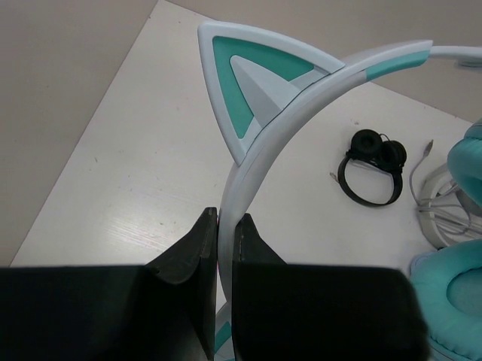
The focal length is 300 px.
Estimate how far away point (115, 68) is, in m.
0.637
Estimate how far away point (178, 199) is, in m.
0.593
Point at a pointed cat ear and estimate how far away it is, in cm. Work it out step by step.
Location: (257, 69)
Opposite edges: (205, 23), (284, 107)
Apparent size = sqrt((284 - 205)^2 + (107 - 23)^2) = 115 px
True size ≈ 4.0 cm
Distance from the camera = focal length * true size / apparent size = 300 * 4.0 / 115 = 10.4 cm
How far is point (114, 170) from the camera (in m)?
0.584
